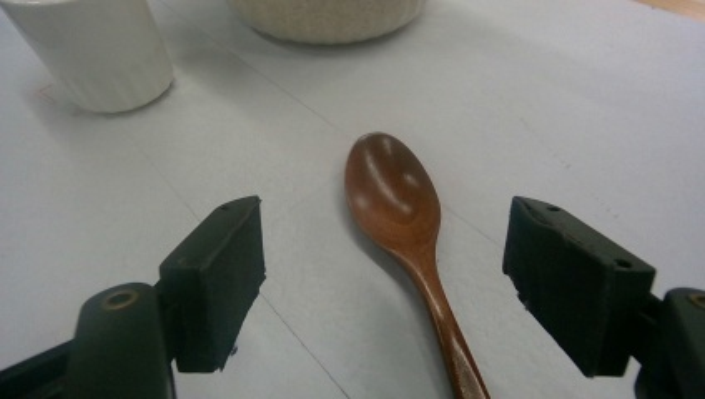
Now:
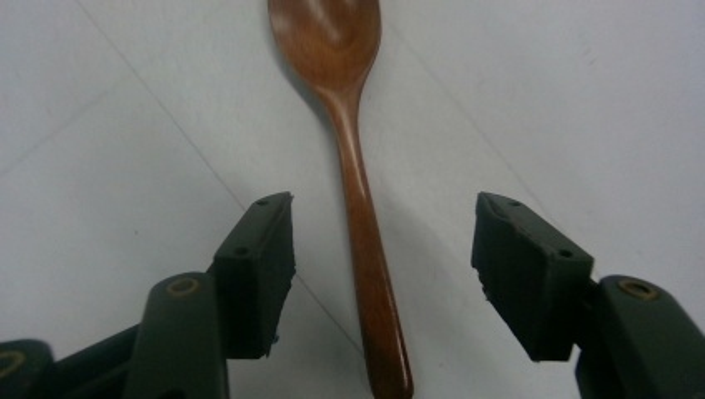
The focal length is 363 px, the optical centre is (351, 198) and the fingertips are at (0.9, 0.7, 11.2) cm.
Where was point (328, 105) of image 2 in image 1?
[405, 266]
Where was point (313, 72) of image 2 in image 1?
[388, 240]
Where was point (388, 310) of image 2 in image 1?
out of view
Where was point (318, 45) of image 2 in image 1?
[388, 221]
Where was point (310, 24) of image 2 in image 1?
[380, 205]
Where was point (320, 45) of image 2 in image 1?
[389, 220]
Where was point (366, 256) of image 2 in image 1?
out of view
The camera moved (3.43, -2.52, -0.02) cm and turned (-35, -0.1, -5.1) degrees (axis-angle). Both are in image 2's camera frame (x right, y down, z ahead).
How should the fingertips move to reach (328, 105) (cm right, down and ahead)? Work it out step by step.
In image 1: (405, 266)
Lens distortion: small
Corrected for the turn = (405, 266) rotated by (35, 0.1, 5.1) degrees = (414, 39)
Parallax in x = 414 - 328 = 86 px
Pixels from centre = 414 - 351 = 63 px
Depth = (focal length × move right - pixels from centre × move ahead) / parallax = (363 × 3.43 - 63 × (-0.02)) / 86 = (1245.09 - (-1.26)) / 86 = 1246.35 / 86 = 14.5 cm
Right of the camera = (x - centre x) × depth / focal length = (328 - 351) × 14.5 / 363 = -0.9 cm
Down from the camera = (y - centre y) × depth / focal length = (105 - 198) × 14.5 / 363 = -3.7 cm
Offset = (right, down, depth) - fingertips = (-0.9, -3.7, 14.5) - (0.9, 0.7, 11.2) = (-1.8, -4.4, 3.3) cm
Would the fingertips close on that exact spot? no
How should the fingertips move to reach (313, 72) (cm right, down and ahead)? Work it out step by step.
In image 1: (388, 240)
Lens distortion: small
Corrected for the turn = (388, 240) rotated by (35, 0.1, 5.1) degrees = (400, 6)
Parallax in x = 400 - 313 = 87 px
Pixels from centre = 400 - 351 = 49 px
Depth = (focal length × move right - pixels from centre × move ahead) / parallax = (363 × 3.43 - 49 × (-0.02)) / 87 = (1245.09 - (-0.98)) / 87 = 1246.07 / 87 = 14.3 cm
Right of the camera = (x - centre x) × depth / focal length = (313 - 351) × 14.3 / 363 = -1.5 cm
Down from the camera = (y - centre y) × depth / focal length = (72 - 198) × 14.3 / 363 = -5.0 cm
Offset = (right, down, depth) - fingertips = (-1.5, -5.0, 14.3) - (0.9, 0.7, 11.2) = (-2.4, -5.7, 3.1) cm
Would the fingertips close on that exact spot? no
